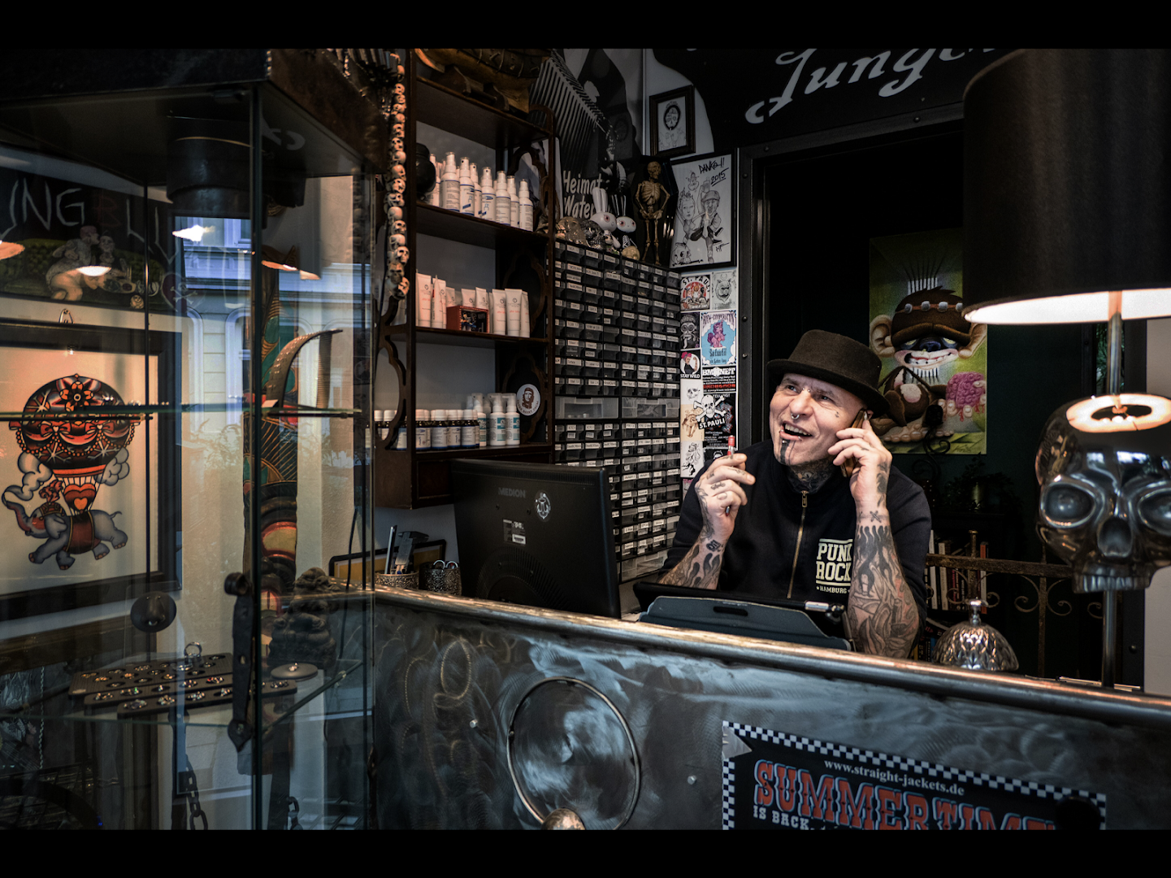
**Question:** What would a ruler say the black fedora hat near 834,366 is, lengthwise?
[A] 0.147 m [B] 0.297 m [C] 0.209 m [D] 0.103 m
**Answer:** B

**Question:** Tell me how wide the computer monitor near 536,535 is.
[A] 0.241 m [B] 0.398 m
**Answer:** B

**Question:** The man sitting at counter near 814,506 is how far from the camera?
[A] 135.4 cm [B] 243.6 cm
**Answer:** B

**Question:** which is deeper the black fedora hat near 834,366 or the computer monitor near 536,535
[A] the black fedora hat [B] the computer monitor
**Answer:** A

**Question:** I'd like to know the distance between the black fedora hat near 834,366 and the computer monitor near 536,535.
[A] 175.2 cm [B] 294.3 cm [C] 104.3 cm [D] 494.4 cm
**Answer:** C

